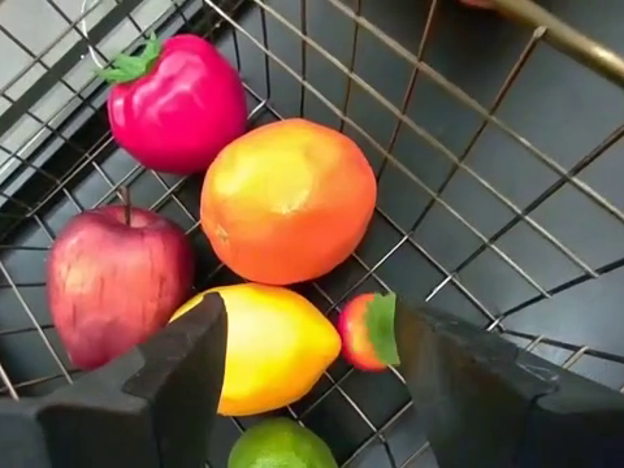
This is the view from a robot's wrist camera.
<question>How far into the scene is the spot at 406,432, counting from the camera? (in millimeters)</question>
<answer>199</answer>
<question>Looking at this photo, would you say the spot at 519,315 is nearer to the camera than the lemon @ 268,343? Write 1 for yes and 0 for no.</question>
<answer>0</answer>
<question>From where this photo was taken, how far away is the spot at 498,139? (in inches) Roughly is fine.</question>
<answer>9</answer>
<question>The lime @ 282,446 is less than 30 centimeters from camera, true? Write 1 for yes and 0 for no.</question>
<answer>1</answer>
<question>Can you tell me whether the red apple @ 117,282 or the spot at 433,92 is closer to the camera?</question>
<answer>red apple @ 117,282</answer>
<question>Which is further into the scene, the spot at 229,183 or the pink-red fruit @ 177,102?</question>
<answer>pink-red fruit @ 177,102</answer>
